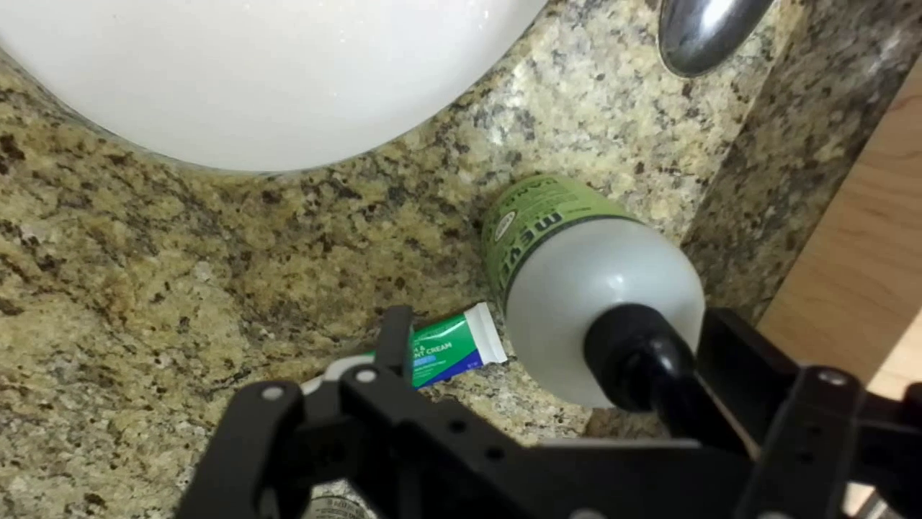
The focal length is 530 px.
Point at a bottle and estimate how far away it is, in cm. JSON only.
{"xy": [587, 269], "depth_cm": 16.6}
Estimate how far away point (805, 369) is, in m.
0.121
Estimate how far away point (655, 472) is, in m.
0.089
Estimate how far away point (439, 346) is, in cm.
28.9
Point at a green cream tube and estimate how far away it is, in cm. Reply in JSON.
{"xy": [456, 344], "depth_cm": 29.0}
